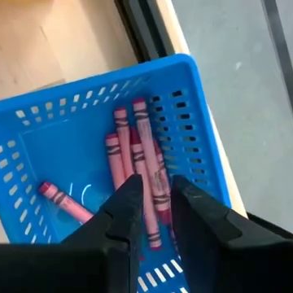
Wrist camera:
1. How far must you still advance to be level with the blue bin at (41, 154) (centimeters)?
Roughly 5.9 centimeters.
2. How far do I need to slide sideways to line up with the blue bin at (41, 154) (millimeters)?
Roughly 71 millimeters left for the blue bin at (41, 154).
